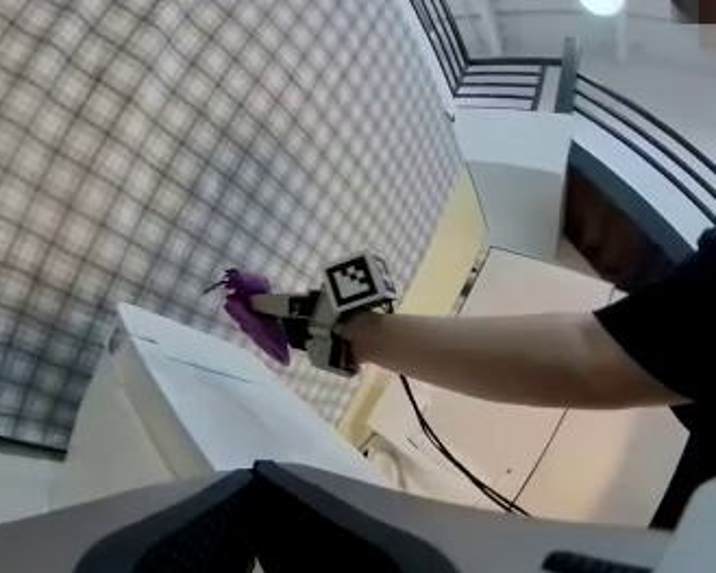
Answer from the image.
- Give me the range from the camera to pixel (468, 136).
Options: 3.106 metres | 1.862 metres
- 3.106 metres
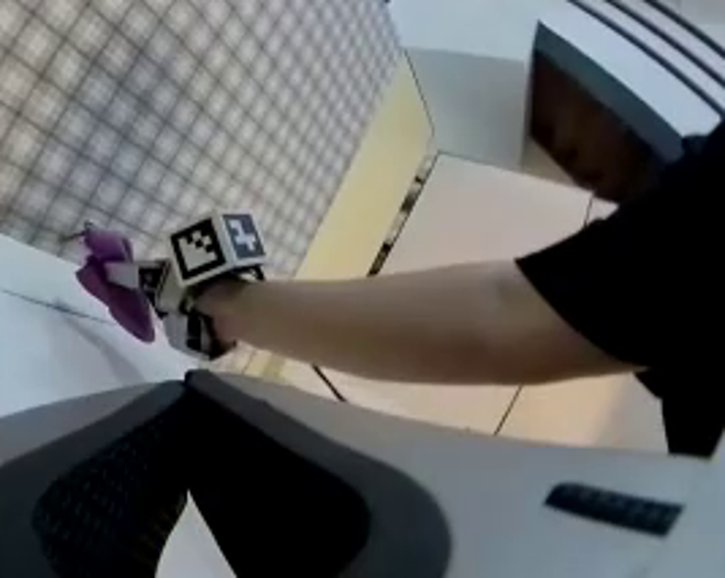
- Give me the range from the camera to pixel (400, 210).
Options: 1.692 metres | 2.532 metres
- 2.532 metres
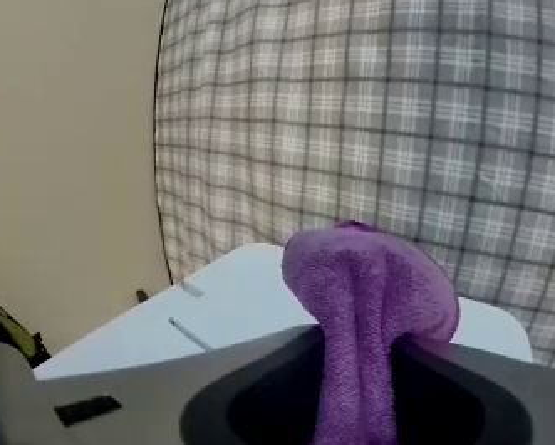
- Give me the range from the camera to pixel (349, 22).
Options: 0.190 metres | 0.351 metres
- 0.351 metres
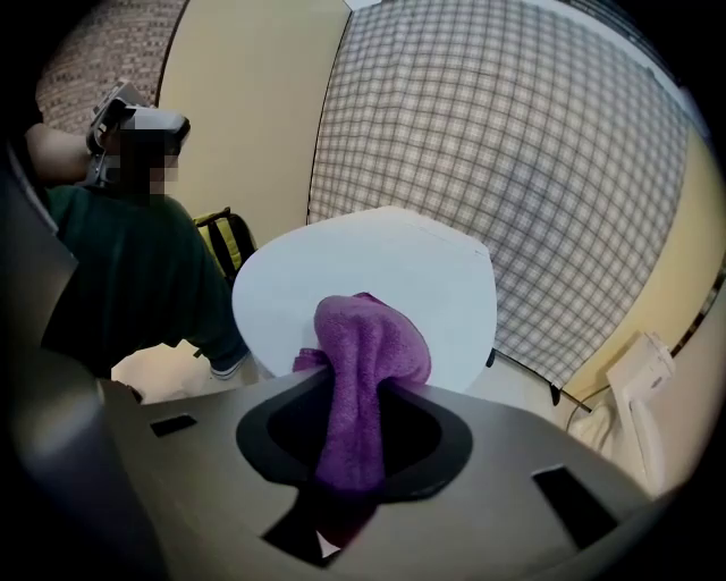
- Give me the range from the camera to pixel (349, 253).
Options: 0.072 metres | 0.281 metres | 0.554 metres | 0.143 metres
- 0.281 metres
